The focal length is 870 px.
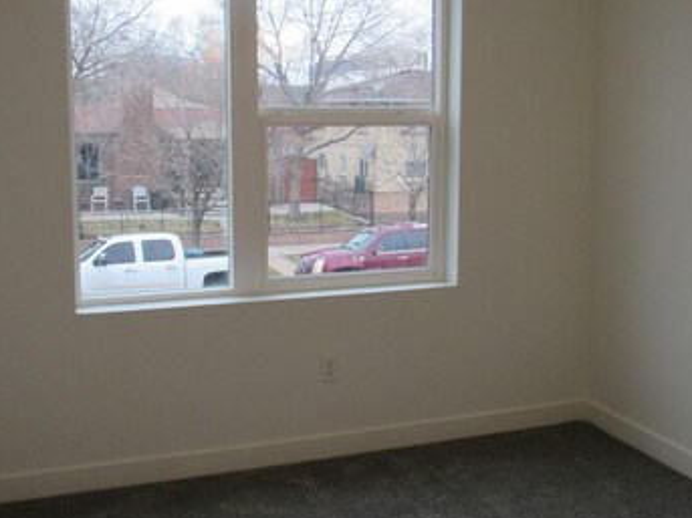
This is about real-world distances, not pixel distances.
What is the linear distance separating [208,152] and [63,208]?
634 millimetres

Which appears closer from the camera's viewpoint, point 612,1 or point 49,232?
point 49,232

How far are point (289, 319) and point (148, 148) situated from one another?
92cm

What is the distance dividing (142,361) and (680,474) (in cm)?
228

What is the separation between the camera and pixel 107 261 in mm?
3543

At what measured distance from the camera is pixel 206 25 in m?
3.54

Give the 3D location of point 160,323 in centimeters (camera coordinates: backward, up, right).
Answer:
(-351, -26, -74)

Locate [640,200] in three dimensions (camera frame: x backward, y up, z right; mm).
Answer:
(-3821, 262, 1317)

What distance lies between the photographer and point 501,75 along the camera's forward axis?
3867 mm

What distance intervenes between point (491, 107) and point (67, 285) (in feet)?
6.41

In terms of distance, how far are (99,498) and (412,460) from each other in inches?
50.9

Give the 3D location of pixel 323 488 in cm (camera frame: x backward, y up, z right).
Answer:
(-351, -92, -9)

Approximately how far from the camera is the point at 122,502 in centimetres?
338

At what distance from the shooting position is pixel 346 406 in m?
3.84

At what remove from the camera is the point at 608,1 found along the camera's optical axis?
155 inches

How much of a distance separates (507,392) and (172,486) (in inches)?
62.9

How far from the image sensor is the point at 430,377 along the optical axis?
396 centimetres

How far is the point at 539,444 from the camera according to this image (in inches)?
156

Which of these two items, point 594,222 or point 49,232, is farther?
point 594,222

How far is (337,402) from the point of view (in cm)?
382
